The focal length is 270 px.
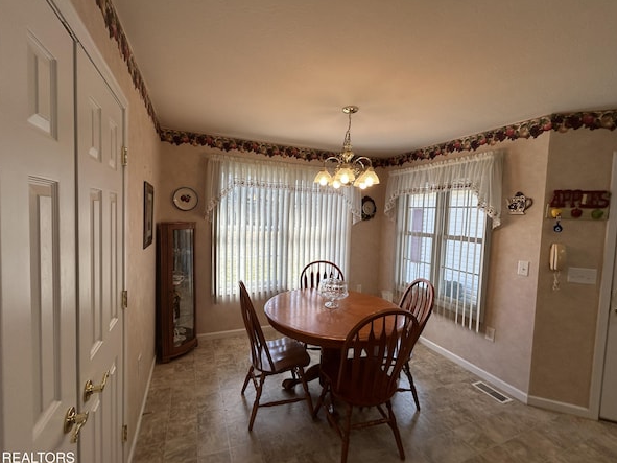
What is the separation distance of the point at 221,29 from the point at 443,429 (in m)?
2.86

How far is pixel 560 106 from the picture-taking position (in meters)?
2.07

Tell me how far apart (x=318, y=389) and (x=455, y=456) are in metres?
1.08

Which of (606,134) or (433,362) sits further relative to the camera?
(433,362)

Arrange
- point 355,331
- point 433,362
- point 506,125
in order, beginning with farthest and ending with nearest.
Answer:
point 433,362, point 506,125, point 355,331

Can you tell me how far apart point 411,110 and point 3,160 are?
239 centimetres

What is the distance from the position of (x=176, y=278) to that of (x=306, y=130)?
6.65 ft

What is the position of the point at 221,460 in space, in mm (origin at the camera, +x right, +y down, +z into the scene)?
(-533, 1398, 1678)

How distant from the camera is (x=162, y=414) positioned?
202 centimetres

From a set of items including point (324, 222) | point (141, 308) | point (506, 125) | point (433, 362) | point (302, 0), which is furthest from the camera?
point (324, 222)

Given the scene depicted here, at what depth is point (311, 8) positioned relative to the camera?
1171mm

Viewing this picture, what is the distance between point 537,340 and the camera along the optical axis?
2.34m

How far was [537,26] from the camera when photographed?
125 centimetres

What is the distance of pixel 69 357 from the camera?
81 cm

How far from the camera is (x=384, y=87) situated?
1848mm

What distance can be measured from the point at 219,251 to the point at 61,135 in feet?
8.32

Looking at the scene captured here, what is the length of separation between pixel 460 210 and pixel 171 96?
9.60 ft

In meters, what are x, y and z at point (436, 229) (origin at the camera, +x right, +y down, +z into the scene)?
(1.48, -0.03, 3.22)

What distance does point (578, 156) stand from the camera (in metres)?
2.19

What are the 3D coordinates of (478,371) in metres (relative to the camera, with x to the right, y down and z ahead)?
(1.67, 1.38, 2.76)

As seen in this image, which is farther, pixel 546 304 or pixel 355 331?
pixel 546 304

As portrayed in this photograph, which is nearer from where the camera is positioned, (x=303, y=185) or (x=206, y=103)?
(x=206, y=103)

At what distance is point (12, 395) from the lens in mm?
542
